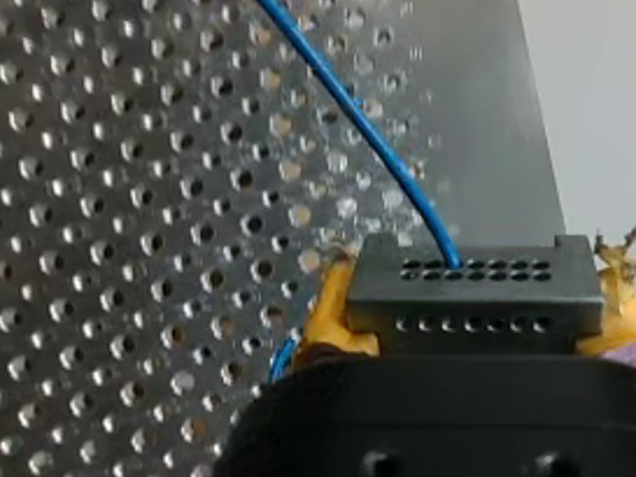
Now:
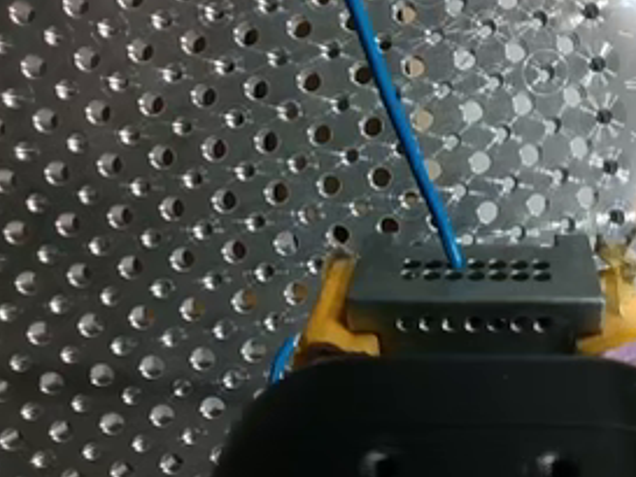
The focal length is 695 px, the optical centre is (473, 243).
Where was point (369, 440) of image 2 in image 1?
on the gripper
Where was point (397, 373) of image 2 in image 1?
on the gripper
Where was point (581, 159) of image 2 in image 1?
hidden
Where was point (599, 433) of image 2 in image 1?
on the gripper
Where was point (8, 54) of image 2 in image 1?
out of view
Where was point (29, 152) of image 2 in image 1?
out of view
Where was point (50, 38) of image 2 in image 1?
out of view
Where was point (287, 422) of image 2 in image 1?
on the gripper
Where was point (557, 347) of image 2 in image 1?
on the gripper
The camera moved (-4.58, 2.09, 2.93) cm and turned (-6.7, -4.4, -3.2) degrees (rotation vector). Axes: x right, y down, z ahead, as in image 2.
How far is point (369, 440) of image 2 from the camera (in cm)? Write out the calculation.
Same point in image 1: it moves with the camera, so can't triangulate
Depth ~ 7.6 cm
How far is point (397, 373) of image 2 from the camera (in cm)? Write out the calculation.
Same point in image 1: it moves with the camera, so can't triangulate
Depth ~ 8.5 cm
